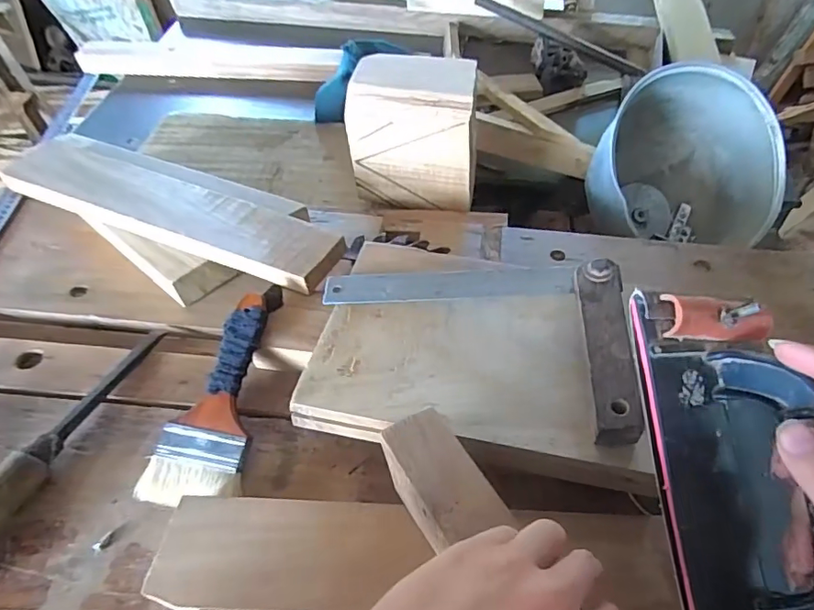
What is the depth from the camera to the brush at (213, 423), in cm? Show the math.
Edge pixels: (264, 295), (163, 506)
True size parallel to the image plane ~ 19.3 cm
Size in pixels = sqrt((264 - 163)**2 + (506 - 295)**2) = 234 px
Focal length ~ 520 px
Distance = focal length * true size / size in pixels = 520 * 19.3 / 234 = 42.9 cm
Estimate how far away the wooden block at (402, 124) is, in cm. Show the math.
Edge pixels: (410, 55), (410, 208)
True size parallel to the image plane ~ 18.1 cm
Size in pixels = 208 - 55 = 153 px
Distance = focal length * true size / size in pixels = 520 * 18.1 / 153 = 61.5 cm
